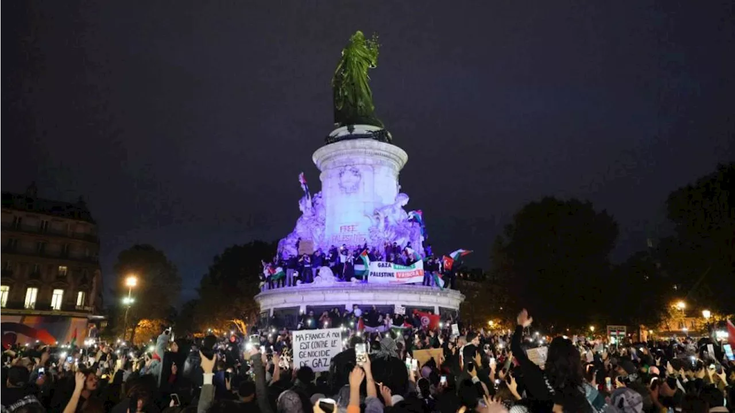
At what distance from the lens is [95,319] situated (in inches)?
2482

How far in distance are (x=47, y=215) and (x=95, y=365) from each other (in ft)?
180

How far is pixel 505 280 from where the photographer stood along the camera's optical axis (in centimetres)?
4906

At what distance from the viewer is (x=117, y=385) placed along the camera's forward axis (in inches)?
330

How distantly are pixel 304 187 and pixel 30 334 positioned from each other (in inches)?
933

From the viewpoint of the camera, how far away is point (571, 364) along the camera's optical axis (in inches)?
197

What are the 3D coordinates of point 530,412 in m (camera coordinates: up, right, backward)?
(-2.05, 1.62, -5.08)

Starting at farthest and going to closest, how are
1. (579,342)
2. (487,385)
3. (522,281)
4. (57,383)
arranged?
(522,281) > (579,342) > (57,383) > (487,385)

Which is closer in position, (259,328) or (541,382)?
(541,382)

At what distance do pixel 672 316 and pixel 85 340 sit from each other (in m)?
57.5

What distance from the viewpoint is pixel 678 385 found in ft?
26.2

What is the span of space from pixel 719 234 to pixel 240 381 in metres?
35.0

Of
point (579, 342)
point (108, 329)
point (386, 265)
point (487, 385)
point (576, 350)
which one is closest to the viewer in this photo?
point (576, 350)

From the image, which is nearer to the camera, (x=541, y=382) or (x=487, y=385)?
(x=541, y=382)

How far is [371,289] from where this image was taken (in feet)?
117

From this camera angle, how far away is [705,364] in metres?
11.1

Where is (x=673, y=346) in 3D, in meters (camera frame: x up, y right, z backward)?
(-5.46, 11.99, -20.02)

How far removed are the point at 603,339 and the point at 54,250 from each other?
57365 millimetres

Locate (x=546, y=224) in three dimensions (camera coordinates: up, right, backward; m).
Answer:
(-1.65, 16.14, -46.00)

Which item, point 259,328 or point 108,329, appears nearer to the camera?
point 259,328

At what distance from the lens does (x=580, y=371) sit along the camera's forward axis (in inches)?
198

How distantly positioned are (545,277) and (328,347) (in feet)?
124

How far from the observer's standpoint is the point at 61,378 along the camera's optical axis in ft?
29.7
